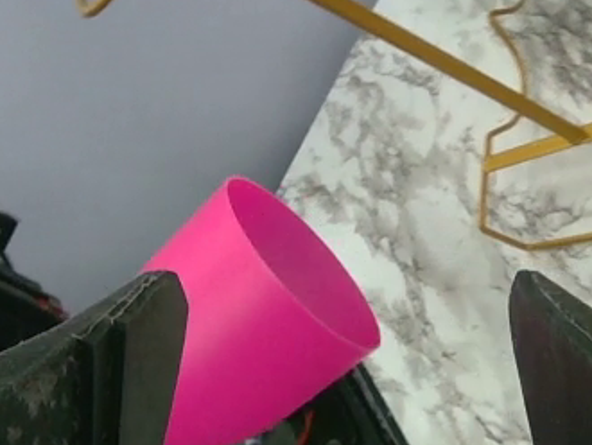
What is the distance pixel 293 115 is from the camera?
33.72 inches

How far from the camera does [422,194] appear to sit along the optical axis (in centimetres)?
61.0

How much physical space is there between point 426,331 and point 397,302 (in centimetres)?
4.9

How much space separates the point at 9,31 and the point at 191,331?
0.582m

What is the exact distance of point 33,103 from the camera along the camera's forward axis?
761 mm

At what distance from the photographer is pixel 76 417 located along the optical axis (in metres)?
0.100

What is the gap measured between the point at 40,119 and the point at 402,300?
1.438ft

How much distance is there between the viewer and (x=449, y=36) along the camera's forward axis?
629 millimetres

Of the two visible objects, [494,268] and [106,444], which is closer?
[106,444]

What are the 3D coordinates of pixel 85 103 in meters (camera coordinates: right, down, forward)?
(-0.224, -0.129, 0.777)

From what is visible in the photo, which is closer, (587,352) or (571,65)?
(587,352)

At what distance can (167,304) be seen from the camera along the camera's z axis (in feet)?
0.457

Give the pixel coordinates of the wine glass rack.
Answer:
[366,20]

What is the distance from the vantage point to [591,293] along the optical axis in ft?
1.433

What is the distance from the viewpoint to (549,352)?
0.367ft

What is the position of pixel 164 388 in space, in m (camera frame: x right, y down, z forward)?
(-0.025, 0.031, 0.137)

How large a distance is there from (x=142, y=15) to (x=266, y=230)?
527 mm

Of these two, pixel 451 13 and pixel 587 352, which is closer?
pixel 587 352
